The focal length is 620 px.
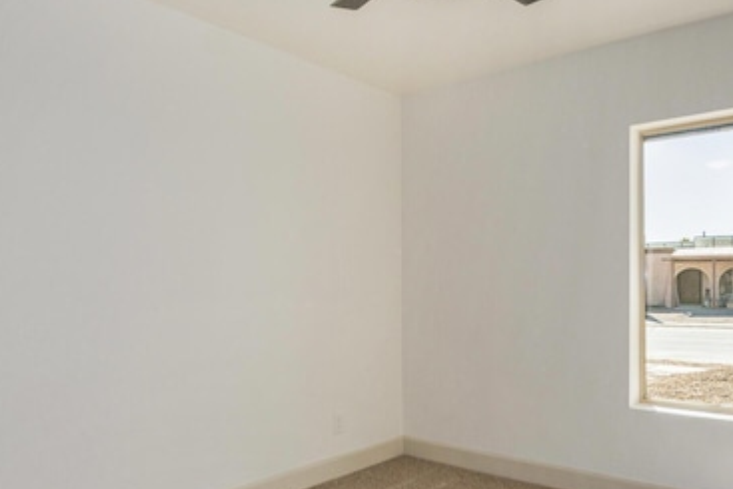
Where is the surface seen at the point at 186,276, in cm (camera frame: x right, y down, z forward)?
(-93, 18, 334)

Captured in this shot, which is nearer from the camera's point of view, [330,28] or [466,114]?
[330,28]

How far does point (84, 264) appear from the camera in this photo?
296 centimetres

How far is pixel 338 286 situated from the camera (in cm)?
415

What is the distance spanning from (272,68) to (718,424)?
320cm

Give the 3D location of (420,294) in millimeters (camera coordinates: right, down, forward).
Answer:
(406, 374, 4490)

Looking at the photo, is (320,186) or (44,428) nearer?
(44,428)

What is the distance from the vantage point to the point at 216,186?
3.50 meters

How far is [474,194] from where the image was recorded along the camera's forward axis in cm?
420

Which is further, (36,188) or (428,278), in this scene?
(428,278)

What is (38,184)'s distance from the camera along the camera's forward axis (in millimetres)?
2848

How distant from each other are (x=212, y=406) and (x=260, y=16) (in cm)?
209

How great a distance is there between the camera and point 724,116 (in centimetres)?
324

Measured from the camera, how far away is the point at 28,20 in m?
2.85

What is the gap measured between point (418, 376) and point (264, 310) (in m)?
1.37

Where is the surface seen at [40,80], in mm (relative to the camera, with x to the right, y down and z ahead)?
(-1402, -701, 2875)

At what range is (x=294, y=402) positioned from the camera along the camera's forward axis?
12.5 feet

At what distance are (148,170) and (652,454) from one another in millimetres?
3089

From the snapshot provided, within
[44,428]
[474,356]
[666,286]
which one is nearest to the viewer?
[44,428]

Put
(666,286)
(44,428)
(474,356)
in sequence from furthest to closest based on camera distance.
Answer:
1. (474,356)
2. (666,286)
3. (44,428)

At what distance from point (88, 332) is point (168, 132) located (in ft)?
3.53

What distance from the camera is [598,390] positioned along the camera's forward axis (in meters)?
3.51

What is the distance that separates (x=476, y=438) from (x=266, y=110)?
8.22 ft
